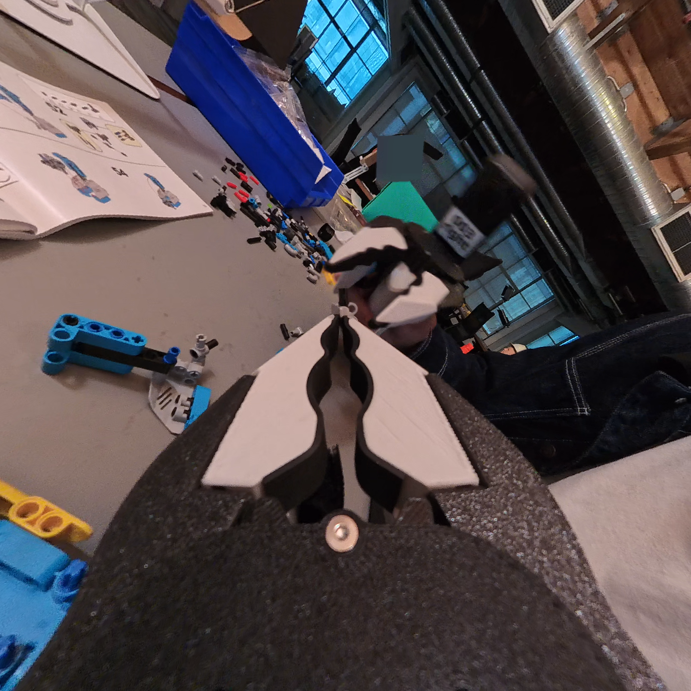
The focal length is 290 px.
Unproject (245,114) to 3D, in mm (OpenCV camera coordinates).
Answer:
(-156, -362, 454)

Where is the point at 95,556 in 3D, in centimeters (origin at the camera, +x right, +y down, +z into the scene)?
(-4.4, 3.8, 5.2)

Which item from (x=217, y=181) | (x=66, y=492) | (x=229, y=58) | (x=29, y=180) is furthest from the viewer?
(x=229, y=58)

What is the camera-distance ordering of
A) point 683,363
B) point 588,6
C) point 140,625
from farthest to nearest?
point 588,6, point 683,363, point 140,625

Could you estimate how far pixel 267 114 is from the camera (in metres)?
0.448

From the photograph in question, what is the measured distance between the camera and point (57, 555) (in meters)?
0.083

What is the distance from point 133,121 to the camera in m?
0.297

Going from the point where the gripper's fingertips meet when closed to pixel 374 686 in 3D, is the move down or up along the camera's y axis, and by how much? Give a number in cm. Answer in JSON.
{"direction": "down", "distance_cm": 5.8}

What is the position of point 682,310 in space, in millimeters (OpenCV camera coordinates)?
(3736, -385, 3213)

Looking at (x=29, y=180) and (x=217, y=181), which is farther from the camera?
(x=217, y=181)

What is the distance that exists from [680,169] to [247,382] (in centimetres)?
502.6

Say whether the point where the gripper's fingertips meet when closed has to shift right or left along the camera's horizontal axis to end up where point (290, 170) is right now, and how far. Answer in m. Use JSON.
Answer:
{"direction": "left", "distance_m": 0.091}

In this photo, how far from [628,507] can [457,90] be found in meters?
6.379

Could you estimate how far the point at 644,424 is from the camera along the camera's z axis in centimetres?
27.9

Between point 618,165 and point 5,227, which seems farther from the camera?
point 618,165

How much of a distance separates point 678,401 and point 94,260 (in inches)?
18.85

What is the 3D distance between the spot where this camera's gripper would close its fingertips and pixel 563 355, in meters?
0.369

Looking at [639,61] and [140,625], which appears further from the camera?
[639,61]

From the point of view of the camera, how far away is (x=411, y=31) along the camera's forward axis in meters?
4.781

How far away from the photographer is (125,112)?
295 millimetres

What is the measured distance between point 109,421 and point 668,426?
433 mm

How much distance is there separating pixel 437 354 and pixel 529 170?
538.3cm

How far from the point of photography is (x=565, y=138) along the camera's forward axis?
12.341 feet

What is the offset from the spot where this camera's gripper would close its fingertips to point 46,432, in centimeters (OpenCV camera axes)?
(-11.8, 4.9, -3.8)

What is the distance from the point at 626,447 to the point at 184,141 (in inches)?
23.54

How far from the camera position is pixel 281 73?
53.3cm

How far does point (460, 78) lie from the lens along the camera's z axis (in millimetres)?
4545
